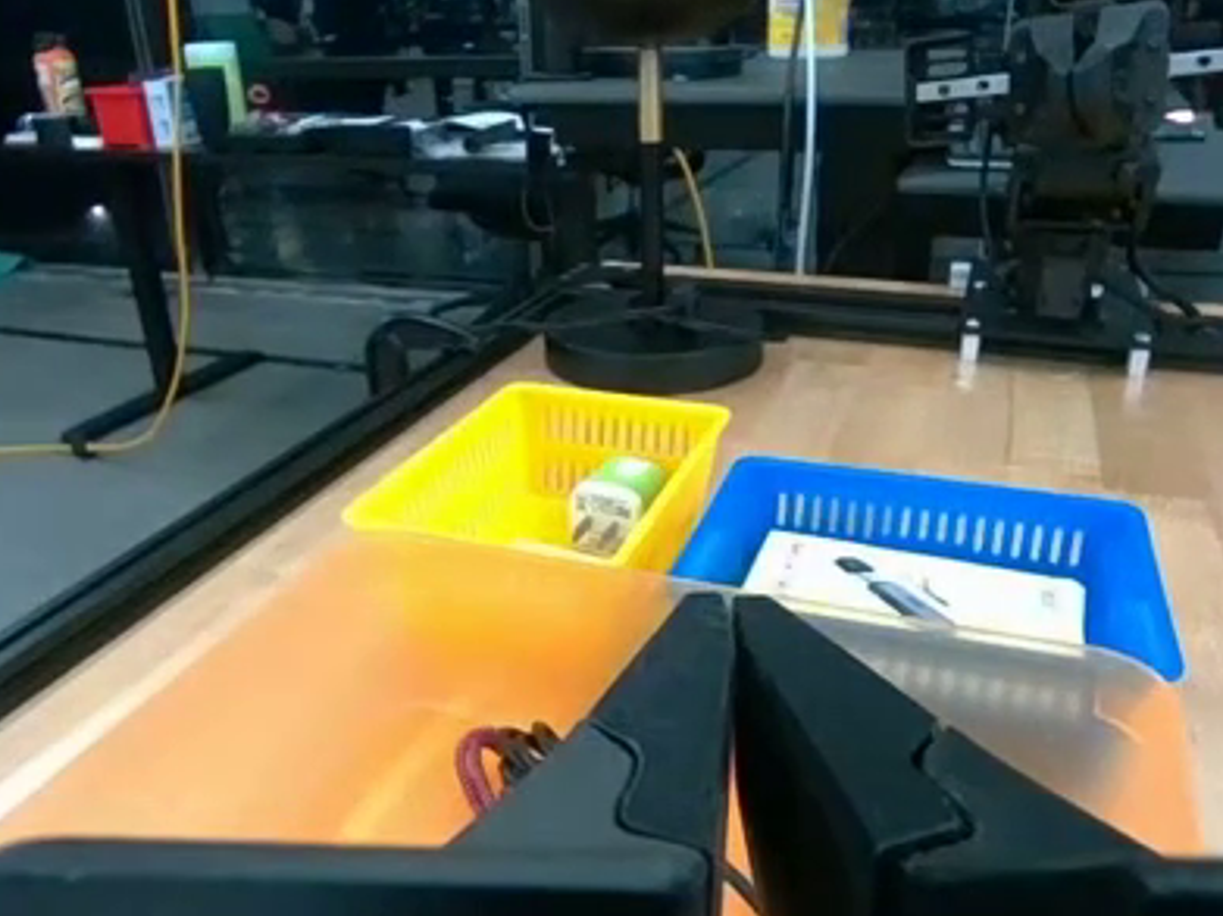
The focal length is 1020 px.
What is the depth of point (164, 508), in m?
2.525
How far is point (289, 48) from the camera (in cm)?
367.7
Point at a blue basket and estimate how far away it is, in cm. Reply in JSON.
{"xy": [1046, 533], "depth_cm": 38.6}
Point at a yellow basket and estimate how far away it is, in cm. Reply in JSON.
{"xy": [483, 489], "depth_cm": 46.6}
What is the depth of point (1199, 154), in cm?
100.7
